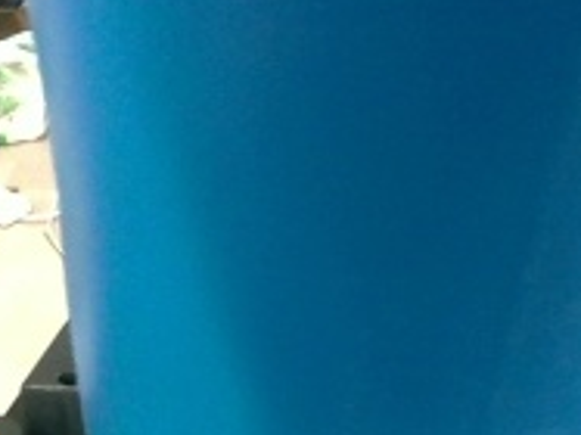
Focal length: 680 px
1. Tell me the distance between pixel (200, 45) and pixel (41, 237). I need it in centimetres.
177.8 cm
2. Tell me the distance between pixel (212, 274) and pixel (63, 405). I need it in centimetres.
4.1 cm
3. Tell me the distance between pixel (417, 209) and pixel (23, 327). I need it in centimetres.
151.0 cm
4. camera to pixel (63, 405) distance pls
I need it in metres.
0.077 m
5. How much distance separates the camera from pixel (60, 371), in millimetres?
86 mm
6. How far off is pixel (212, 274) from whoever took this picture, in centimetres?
4.6 cm
